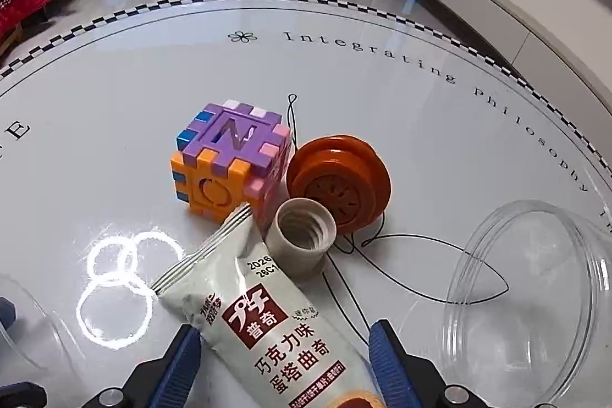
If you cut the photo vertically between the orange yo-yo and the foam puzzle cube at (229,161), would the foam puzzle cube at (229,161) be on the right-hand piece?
no
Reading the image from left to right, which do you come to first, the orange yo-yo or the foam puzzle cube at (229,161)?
the foam puzzle cube
